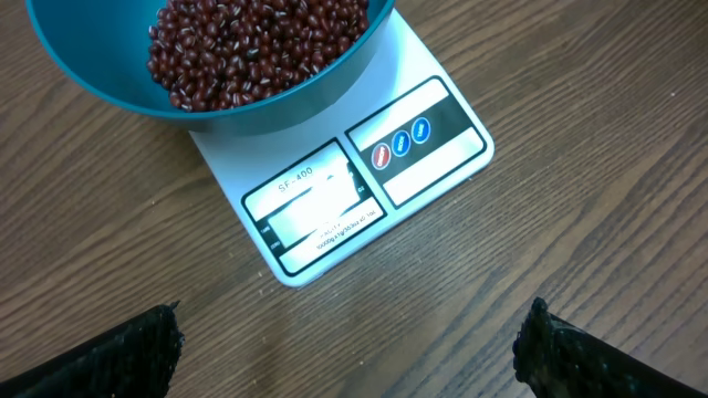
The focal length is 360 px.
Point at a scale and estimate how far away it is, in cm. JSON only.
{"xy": [325, 181], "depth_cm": 21.2}
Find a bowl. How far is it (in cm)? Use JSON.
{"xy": [92, 31], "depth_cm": 17.4}
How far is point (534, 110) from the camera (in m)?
0.232
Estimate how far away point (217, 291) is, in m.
0.221
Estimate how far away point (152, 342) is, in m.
0.084
